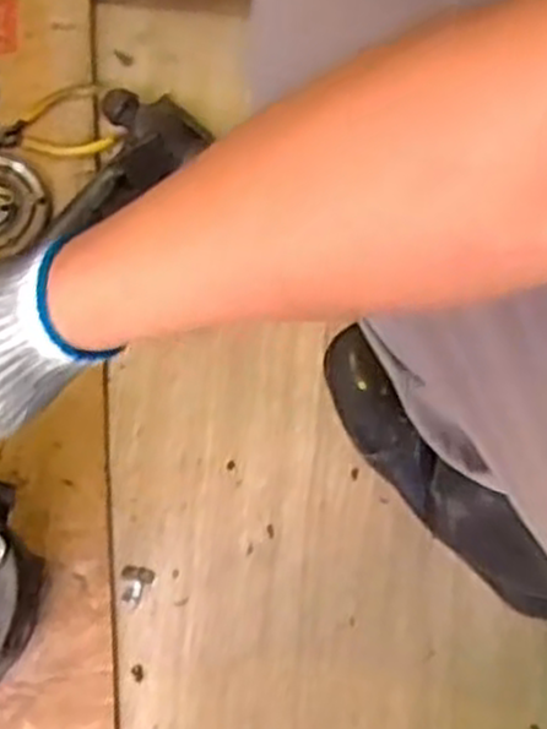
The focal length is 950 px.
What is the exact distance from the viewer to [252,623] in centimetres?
68.7

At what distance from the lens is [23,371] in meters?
0.381

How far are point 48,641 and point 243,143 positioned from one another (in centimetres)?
45.1

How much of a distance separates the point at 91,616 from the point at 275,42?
421mm

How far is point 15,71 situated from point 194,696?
0.532 metres

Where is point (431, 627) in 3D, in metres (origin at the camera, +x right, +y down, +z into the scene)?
(0.108, 0.181, 0.693)

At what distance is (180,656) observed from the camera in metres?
0.674

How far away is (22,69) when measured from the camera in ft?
2.665

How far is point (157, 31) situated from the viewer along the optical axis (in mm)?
875

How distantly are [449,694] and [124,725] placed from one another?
220mm

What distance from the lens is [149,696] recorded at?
662 mm

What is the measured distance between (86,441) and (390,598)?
0.244m

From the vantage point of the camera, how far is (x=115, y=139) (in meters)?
0.786

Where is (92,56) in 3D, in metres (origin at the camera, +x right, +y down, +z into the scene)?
(-0.163, -0.277, 0.827)

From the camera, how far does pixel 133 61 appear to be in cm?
84.9

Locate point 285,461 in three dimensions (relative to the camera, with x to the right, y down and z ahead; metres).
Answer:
(0.008, 0.070, 0.722)

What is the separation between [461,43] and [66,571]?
50.5cm

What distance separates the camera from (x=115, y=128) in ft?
2.581
